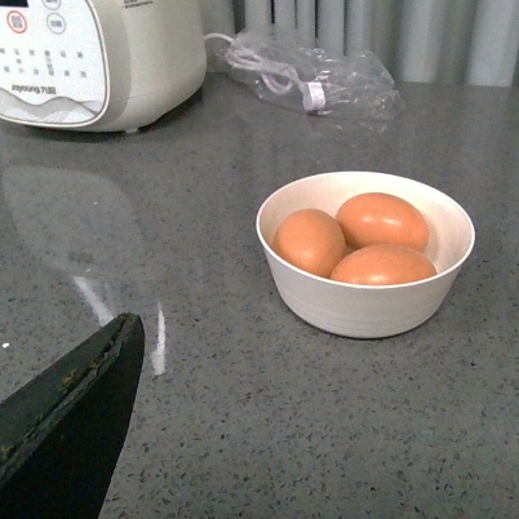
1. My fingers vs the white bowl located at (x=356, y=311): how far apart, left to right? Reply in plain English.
Close to 1.8 cm right.
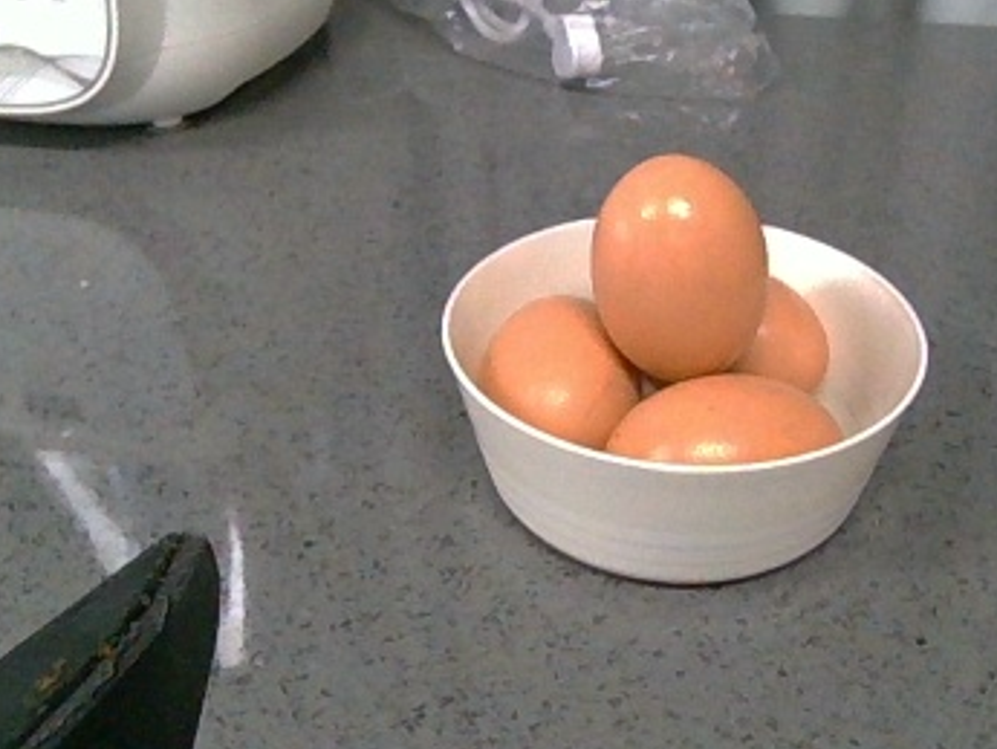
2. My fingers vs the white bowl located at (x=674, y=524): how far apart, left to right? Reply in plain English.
Close to 1.4 cm right.
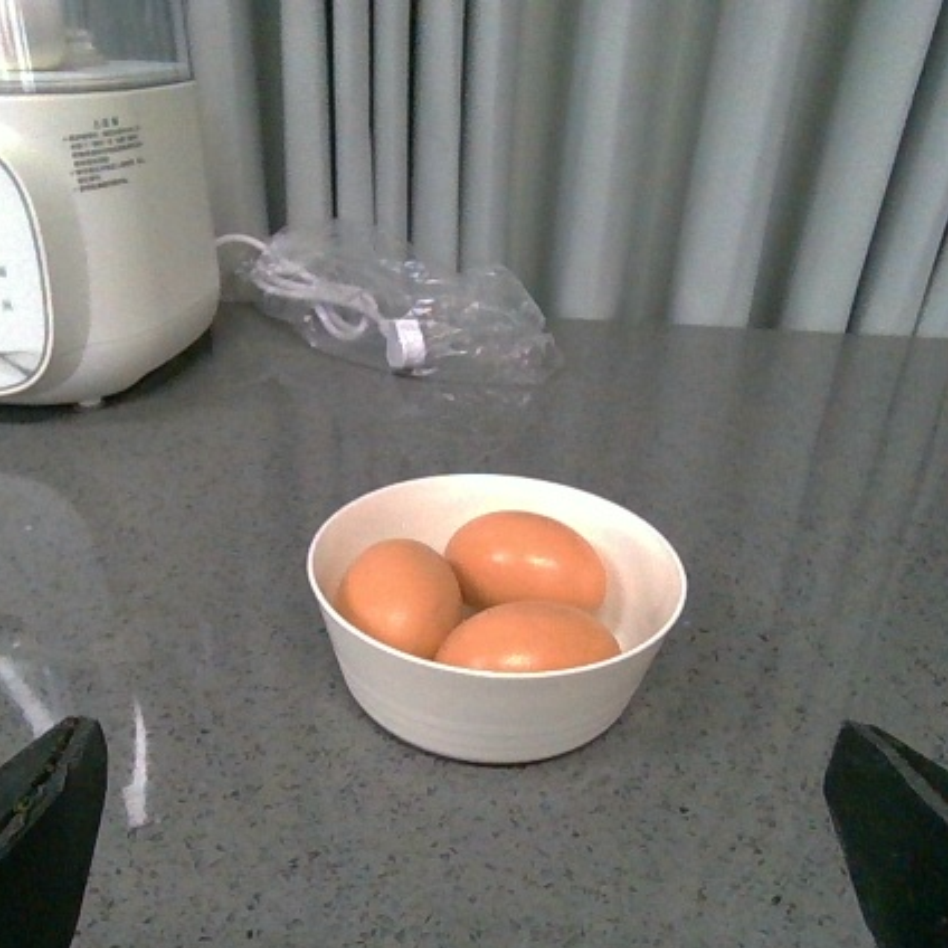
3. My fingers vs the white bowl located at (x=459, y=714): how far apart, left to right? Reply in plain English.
Close to 1.4 cm right.
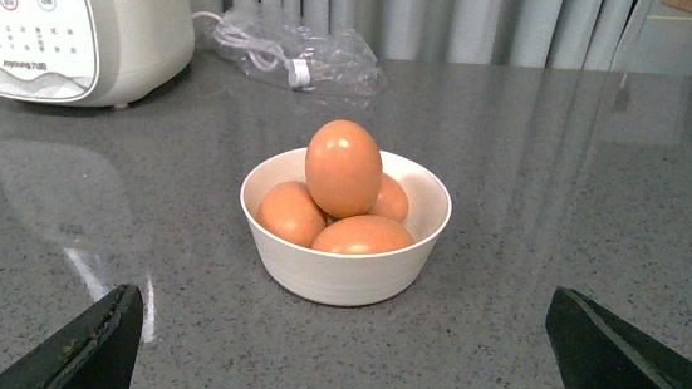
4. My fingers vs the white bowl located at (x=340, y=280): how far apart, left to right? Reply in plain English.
Close to 1.4 cm right.
